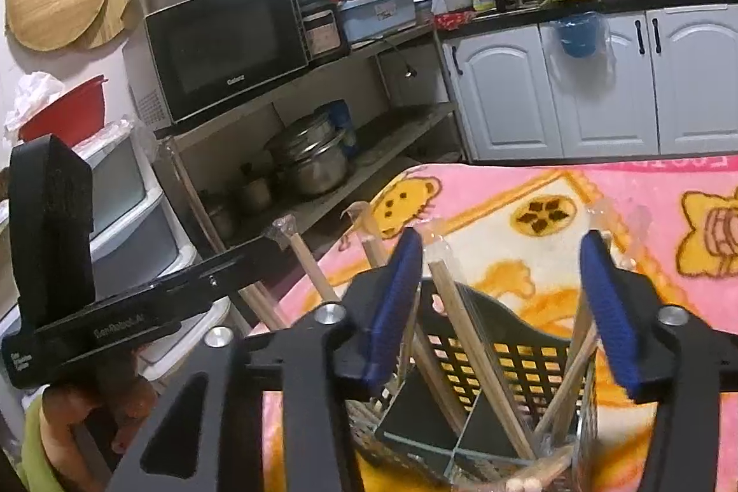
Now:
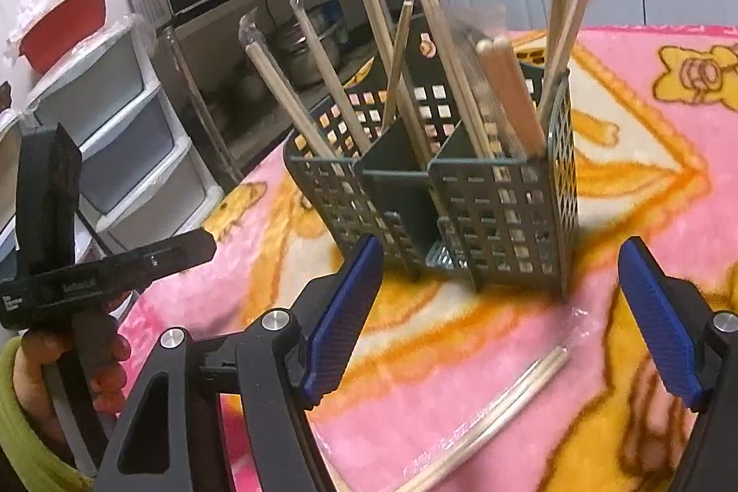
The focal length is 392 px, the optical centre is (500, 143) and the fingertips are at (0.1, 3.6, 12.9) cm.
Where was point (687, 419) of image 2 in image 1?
out of view
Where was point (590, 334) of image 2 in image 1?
out of view
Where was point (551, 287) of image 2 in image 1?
out of view
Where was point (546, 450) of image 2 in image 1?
out of view
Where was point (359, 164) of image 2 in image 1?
[380, 429]
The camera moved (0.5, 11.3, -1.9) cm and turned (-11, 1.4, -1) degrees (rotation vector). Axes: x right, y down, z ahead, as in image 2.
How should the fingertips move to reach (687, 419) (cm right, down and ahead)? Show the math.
Same point in image 1: out of view, so can't triangulate
Depth: about 14.6 cm
Right of the camera: about 9.6 cm
Down from the camera: about 14.2 cm
Offset = (right, down, depth) - fingertips = (9.6, 14.2, 14.6) - (0.1, 3.6, 12.9) = (9.5, 10.6, 1.7) cm
If I closed now, would that point be between the fingertips? no
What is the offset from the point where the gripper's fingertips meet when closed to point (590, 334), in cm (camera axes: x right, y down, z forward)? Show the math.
Same point in image 1: out of view, so can't triangulate
Depth: about 20.6 cm
Right of the camera: about 5.3 cm
Down from the camera: about 11.2 cm
Offset = (right, down, depth) - fingertips = (5.3, 11.2, 20.6) - (0.1, 3.6, 12.9) = (5.2, 7.6, 7.7) cm
If I closed now, would that point be between the fingertips? no
